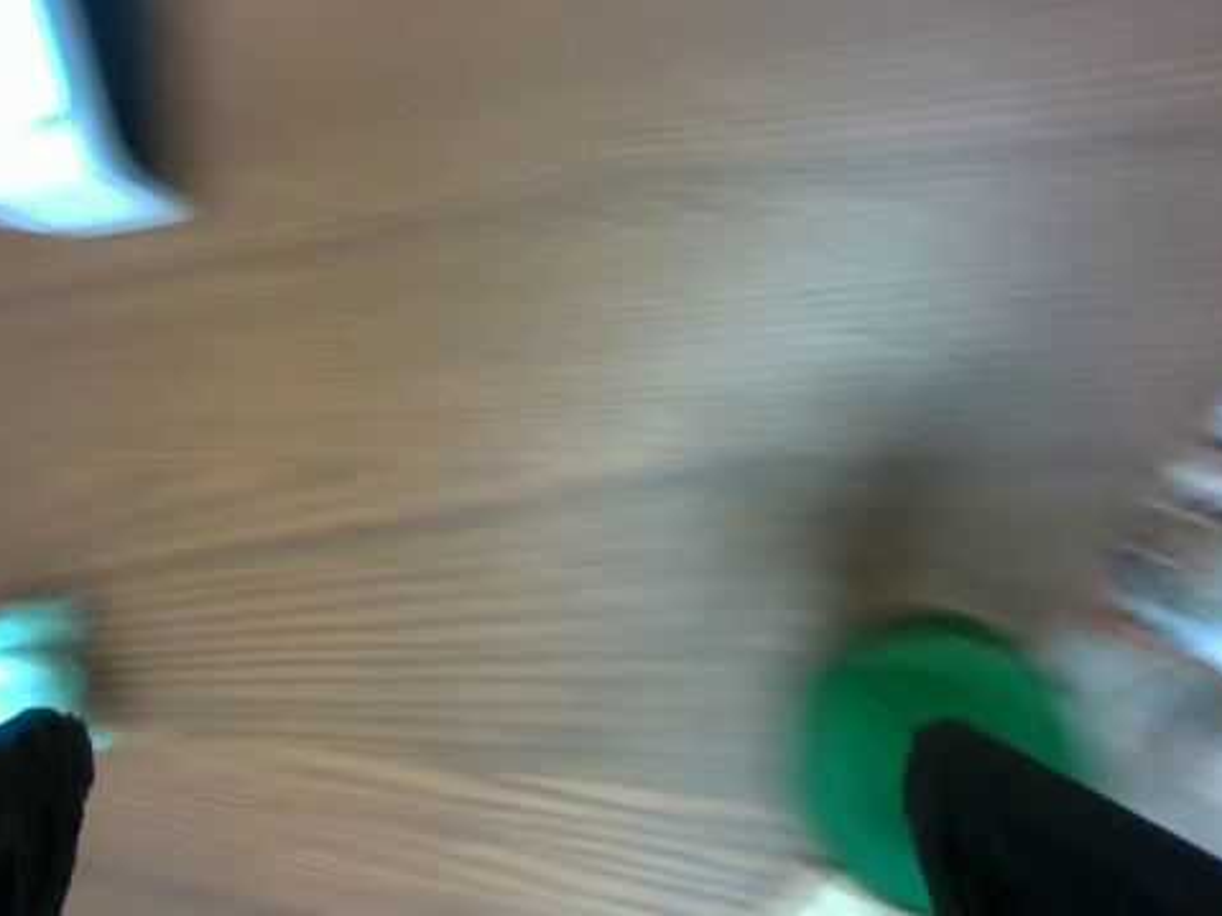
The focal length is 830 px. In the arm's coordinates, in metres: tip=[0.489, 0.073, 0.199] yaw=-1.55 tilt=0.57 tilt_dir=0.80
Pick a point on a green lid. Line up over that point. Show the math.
Green lid: at (932, 669)
Going straight down, the gripper lands at: (762, 537)
Error right in the image ≈ 0.050 m
Error up in the image ≈ -0.019 m
Image right, in the arm's axes = (cos(yaw), sin(yaw)) = (cos(-1.55), sin(-1.55)) = (0.021, -1.000)
Image up, in the arm's axes = (-sin(yaw), cos(yaw)) = (1.000, 0.021)
Move = error right · image right + error up · image up = 0.050 · (0.021, -1.000) + (-0.019) · (1.000, 0.021) = (-0.018, -0.050) m
Target = tip + move = (0.489, 0.073) + (-0.018, -0.050) = (0.471, 0.023) m
Distance to move = √((-0.018)² + (-0.050)²) = 0.053 m
Lined up before the move (within 0.02 m)? 0.053 ≥ 0.02, so no
